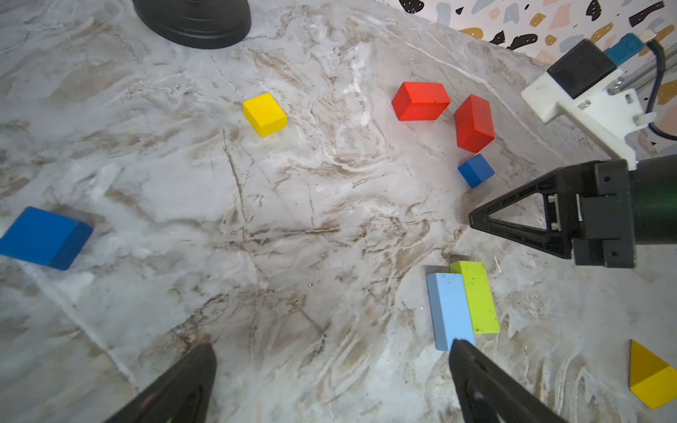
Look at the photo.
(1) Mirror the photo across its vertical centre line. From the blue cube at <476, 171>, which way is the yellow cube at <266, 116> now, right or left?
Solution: right
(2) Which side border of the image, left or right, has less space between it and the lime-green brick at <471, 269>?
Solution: right
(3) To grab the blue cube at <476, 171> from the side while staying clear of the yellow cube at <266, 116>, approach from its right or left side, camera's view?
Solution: right
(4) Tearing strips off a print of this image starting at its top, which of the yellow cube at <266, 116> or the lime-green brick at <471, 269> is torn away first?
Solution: the yellow cube
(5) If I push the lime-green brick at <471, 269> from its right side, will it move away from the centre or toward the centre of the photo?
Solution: toward the centre
